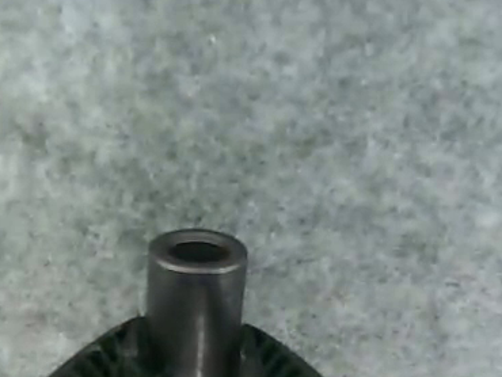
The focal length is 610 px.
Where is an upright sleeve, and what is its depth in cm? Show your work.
Location: (196, 304)
Edges: (147, 325), (241, 331)
Apparent size = sqrt((241 - 147)^2 + (331 - 325)^2) = 94 px
Physical size ≈ 1.8 cm
Distance = focal length * physical size / apparent size = 610 * 1.8 / 94 = 11.7 cm
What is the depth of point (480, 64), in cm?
12.6
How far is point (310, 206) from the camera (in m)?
0.133
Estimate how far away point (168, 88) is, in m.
0.128
